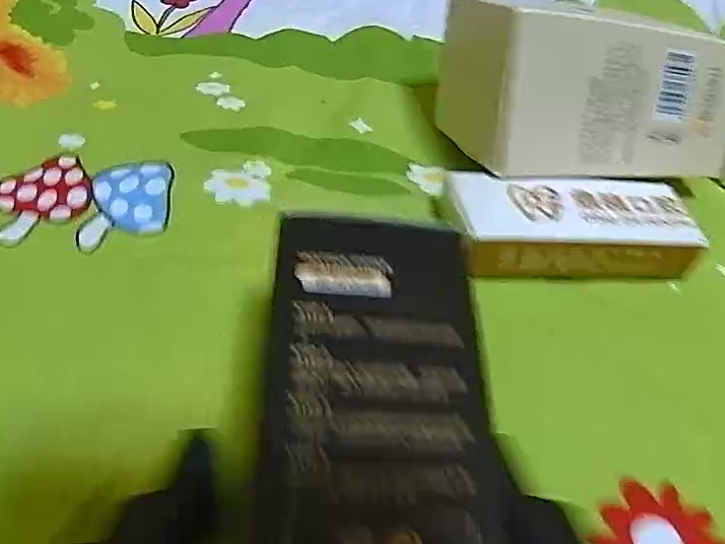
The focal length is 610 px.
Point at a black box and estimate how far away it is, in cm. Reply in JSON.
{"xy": [380, 487], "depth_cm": 8.5}
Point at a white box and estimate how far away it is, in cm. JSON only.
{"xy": [545, 91], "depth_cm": 15.9}
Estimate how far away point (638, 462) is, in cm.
13.3
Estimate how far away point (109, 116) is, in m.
0.21
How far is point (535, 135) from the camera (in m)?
0.17
